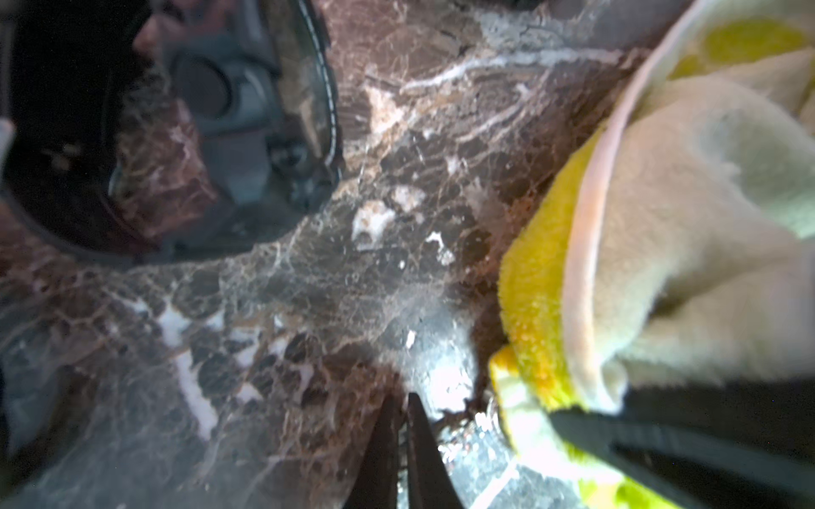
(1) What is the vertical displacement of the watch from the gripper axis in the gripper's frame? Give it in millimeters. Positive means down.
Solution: -93
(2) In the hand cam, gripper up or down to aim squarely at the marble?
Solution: up
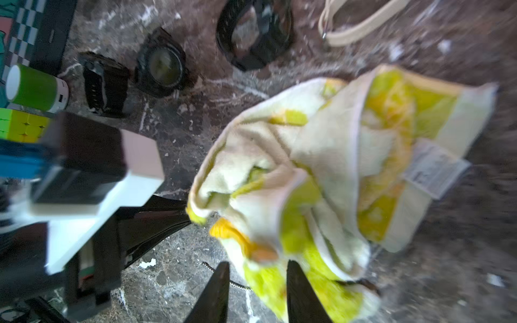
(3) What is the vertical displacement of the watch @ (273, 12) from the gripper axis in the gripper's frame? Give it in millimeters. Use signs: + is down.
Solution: -126
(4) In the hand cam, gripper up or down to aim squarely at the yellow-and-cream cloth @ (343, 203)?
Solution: up
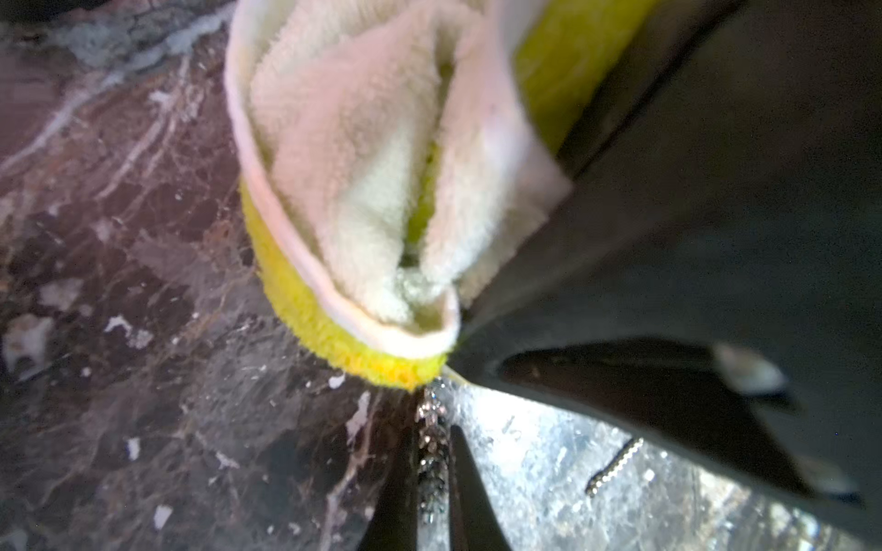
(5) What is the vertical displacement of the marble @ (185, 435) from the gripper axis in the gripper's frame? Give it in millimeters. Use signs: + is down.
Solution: -5
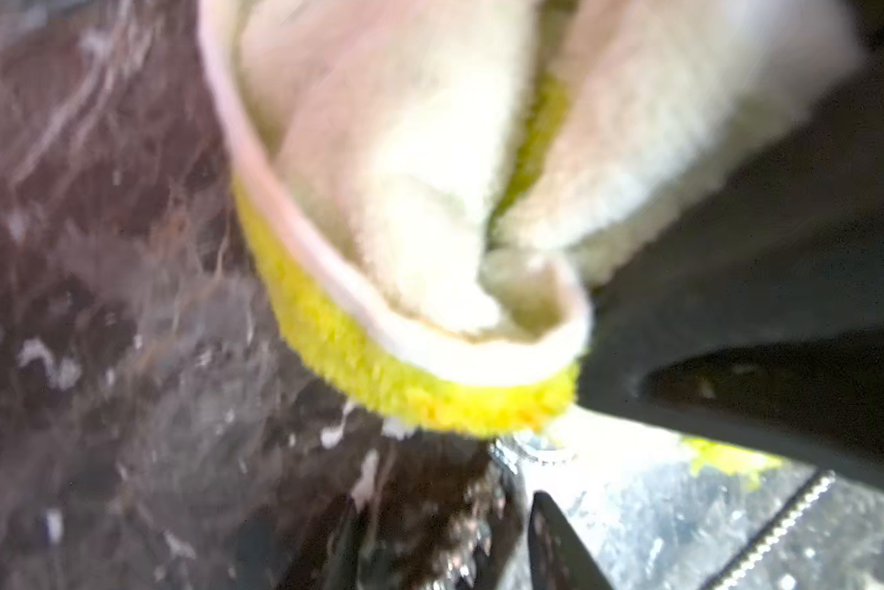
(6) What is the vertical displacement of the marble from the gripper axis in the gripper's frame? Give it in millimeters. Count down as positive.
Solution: 1
